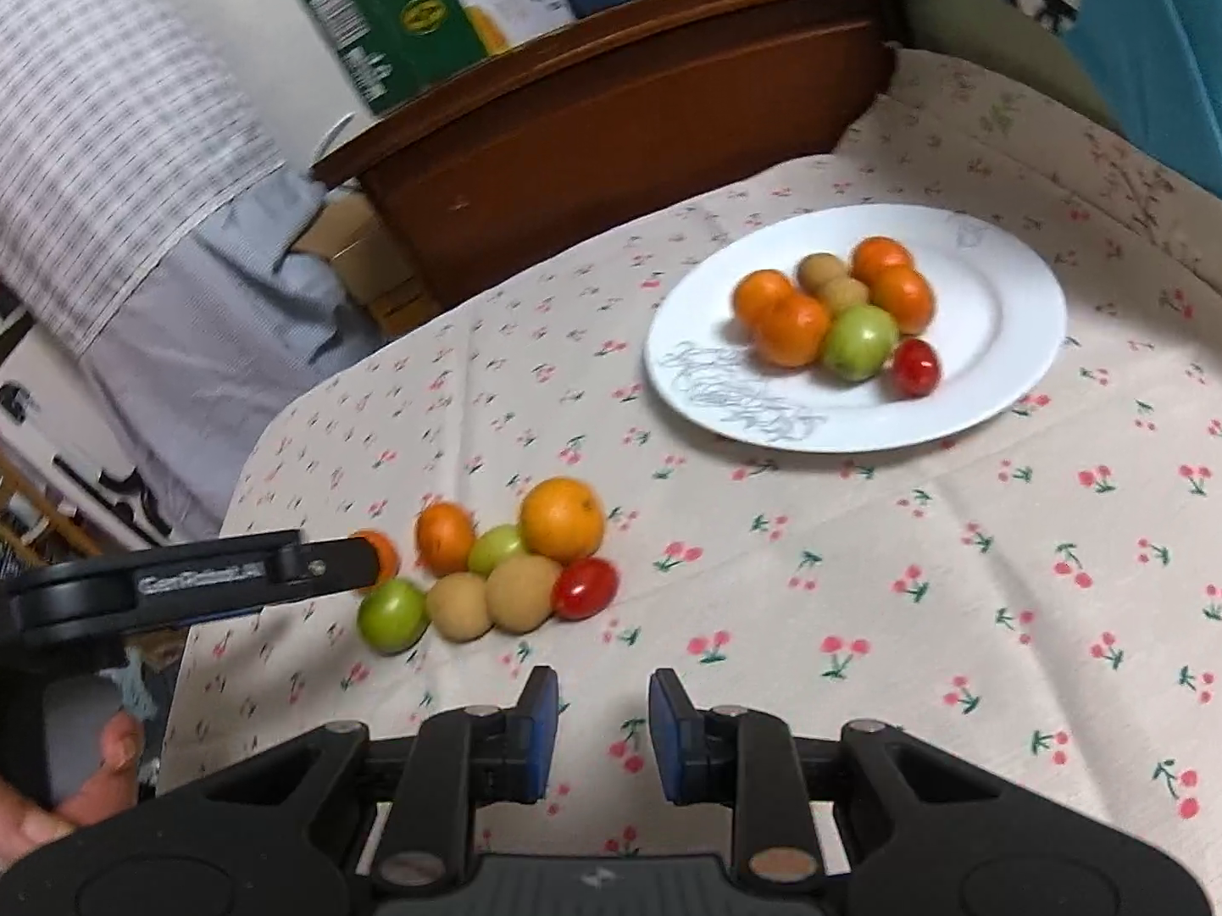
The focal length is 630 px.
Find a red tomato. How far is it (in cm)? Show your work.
Pixel: (584, 587)
Edges: (554, 589), (618, 589)
Apparent span = 618 - 554 = 64 px
Real span: about 2.2 cm
Depth = focal length * real span / apparent span = 630 * 2.2 / 64 = 21.7 cm
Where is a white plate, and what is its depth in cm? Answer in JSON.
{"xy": [1020, 337], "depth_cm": 21.0}
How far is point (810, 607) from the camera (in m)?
0.194
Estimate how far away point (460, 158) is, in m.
0.427
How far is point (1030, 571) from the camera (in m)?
0.164
